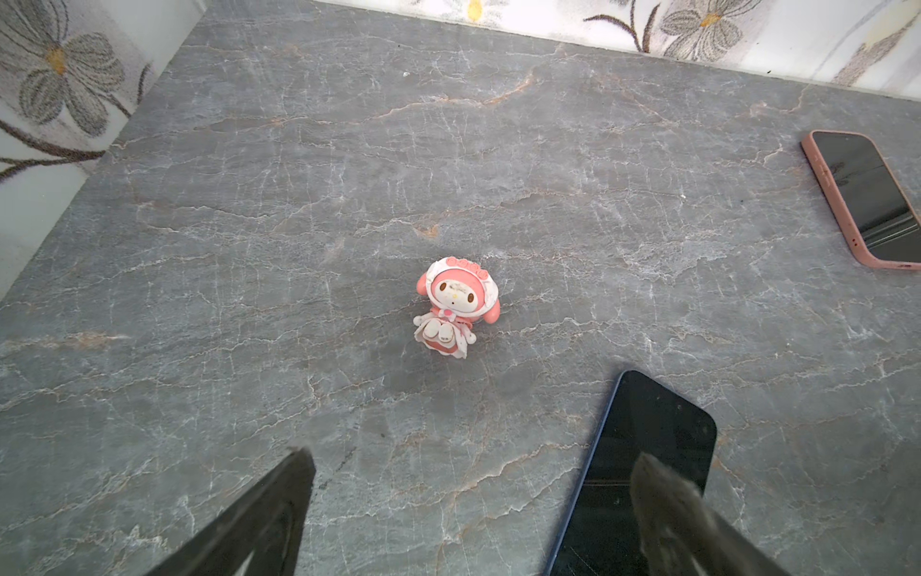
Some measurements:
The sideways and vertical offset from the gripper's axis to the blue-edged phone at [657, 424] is 13 cm to the right and 9 cm down.
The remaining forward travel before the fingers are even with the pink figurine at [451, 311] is 12 cm.
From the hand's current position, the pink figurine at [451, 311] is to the left.
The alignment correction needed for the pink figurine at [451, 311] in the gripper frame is 1 cm to the left and 2 cm down.
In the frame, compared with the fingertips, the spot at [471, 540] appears lower.
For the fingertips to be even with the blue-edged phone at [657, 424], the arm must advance 9 cm.
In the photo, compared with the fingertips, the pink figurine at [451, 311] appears higher.
